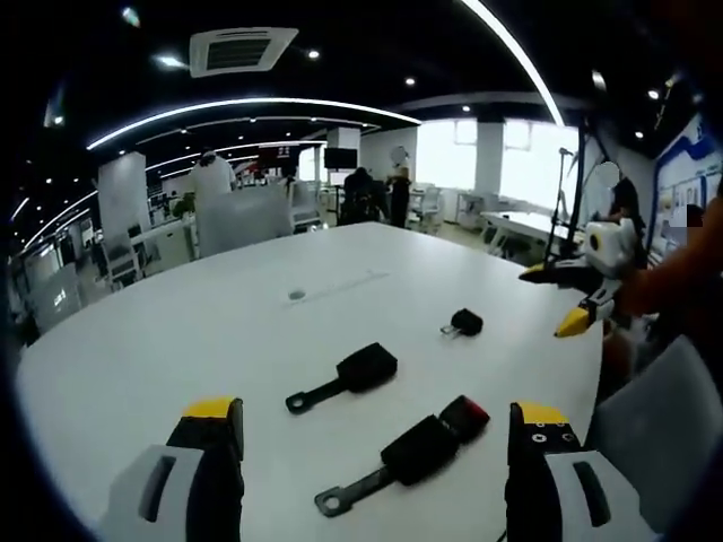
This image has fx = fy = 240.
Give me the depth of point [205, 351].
Approx. 336 millimetres
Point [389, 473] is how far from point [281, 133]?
Approx. 7423 millimetres
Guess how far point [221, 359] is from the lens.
Approx. 327 millimetres
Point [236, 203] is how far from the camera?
Approx. 923 millimetres
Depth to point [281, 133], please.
Approx. 5408 millimetres
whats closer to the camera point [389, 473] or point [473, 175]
Point [389, 473]
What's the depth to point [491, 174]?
Approx. 3823 millimetres
